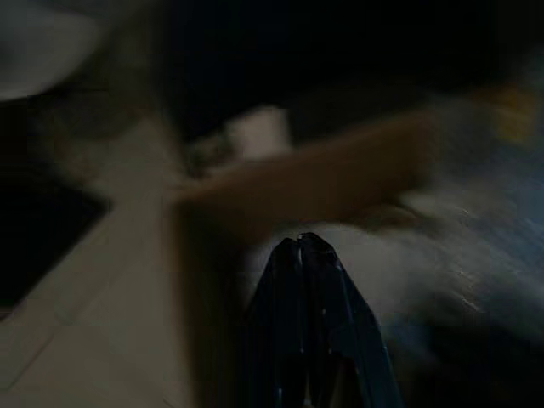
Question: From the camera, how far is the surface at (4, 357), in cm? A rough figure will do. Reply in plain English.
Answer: The surface at (4, 357) lies at roughly 88 cm from the camera.

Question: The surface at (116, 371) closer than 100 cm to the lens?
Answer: yes

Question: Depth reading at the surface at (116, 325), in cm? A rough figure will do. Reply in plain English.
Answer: The surface at (116, 325) is at a depth of 87 cm.

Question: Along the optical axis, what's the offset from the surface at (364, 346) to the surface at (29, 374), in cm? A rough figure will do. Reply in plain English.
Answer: The front-to-back separation from the surface at (364, 346) back to the surface at (29, 374) is 78 cm.

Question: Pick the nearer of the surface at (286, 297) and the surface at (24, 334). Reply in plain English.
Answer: The nearer to the camera, of the surface at (286, 297) and the surface at (24, 334), is the surface at (286, 297).

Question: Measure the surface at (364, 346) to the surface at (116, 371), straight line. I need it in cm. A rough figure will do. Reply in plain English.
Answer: Between the surface at (364, 346) and the surface at (116, 371), the distance is 92 cm.

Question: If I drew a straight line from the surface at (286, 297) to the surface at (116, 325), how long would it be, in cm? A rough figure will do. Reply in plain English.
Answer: distance from the surface at (286, 297) to the surface at (116, 325) is roughly 93 cm

